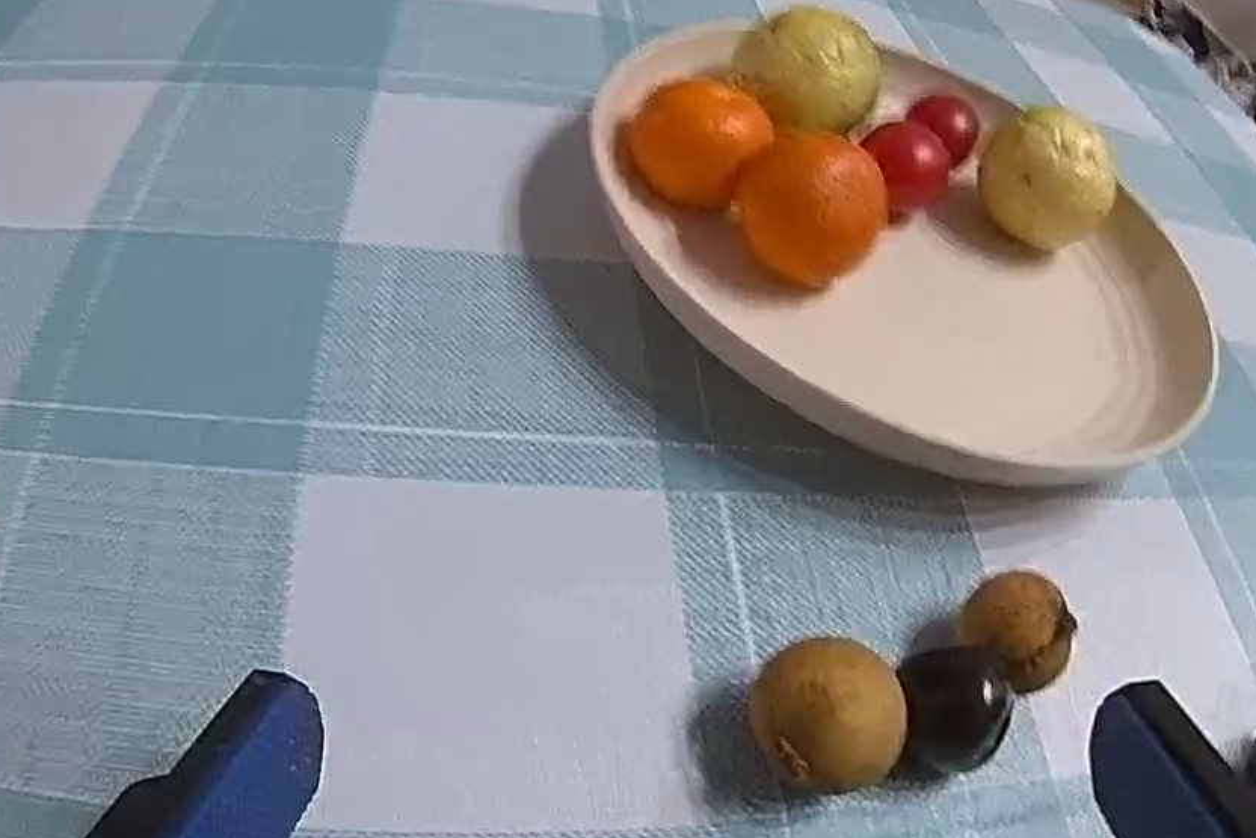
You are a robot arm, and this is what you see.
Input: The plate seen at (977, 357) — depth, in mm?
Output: 261 millimeters.
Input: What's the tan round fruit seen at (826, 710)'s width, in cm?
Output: 2.8 centimeters.
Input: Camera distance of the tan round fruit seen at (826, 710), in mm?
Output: 153 millimeters.
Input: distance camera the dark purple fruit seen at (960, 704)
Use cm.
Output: 16.4 centimeters.
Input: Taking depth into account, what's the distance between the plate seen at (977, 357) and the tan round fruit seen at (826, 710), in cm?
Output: 14.0 centimeters.
